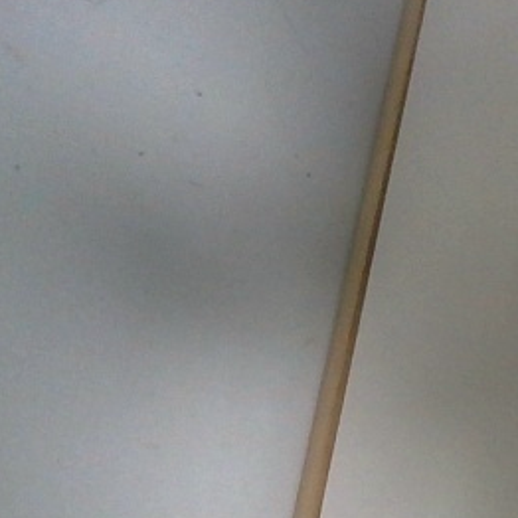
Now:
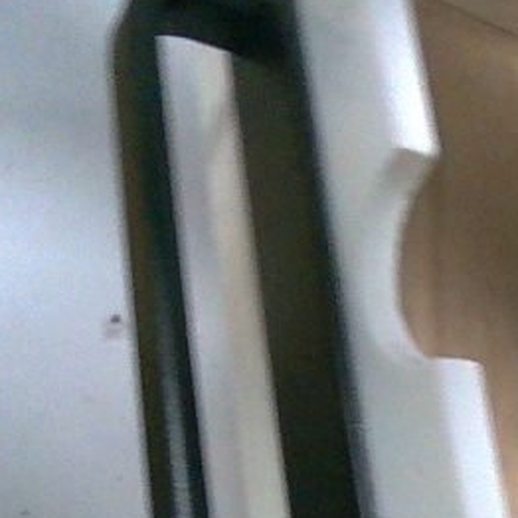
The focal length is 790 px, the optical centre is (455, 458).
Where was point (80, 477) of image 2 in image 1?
out of view
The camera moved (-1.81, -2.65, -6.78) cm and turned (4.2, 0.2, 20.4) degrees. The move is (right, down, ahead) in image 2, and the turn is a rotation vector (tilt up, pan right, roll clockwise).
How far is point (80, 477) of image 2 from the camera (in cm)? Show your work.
Match in image 1: out of view, so can't triangulate
Depth by eye ≈ 28.3 cm
